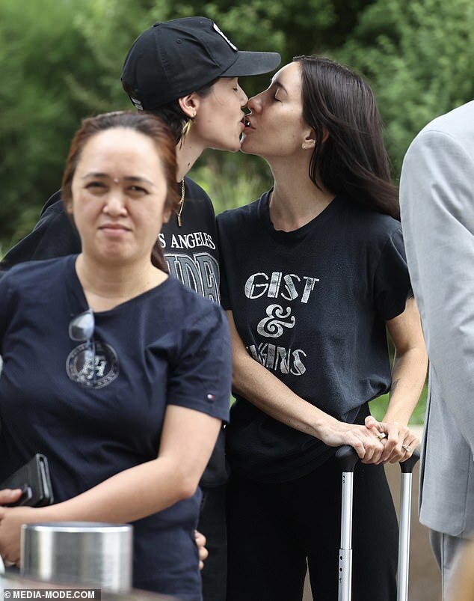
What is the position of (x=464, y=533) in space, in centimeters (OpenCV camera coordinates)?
(48, 49, 430)

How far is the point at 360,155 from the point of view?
20.8 feet

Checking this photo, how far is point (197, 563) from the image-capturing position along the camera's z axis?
4277mm

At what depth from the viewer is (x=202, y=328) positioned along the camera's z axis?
414cm

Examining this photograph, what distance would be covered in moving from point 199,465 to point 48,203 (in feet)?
4.62

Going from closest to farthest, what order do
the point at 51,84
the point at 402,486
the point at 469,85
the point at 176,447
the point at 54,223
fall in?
the point at 176,447, the point at 54,223, the point at 402,486, the point at 469,85, the point at 51,84

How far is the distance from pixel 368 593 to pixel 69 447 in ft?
7.46

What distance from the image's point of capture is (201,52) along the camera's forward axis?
5.83m

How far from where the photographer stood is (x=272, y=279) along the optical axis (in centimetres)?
621

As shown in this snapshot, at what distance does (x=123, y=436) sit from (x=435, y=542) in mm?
902

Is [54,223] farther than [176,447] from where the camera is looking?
Yes

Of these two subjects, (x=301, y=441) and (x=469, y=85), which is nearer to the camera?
(x=301, y=441)

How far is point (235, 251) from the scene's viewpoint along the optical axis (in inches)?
252

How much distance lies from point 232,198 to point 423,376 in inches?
505

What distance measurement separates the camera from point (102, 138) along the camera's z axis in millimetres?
4176

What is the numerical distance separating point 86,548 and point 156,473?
2.77 feet

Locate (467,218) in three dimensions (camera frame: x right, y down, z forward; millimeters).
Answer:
(473, -169, 4223)

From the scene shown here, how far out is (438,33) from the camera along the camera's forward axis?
2434 centimetres

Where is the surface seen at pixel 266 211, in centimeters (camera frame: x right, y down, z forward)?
(9, -28, 654)

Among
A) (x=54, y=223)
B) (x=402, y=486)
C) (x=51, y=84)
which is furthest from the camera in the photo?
(x=51, y=84)

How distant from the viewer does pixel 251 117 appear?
6.47 metres

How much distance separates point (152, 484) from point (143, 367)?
0.24 metres
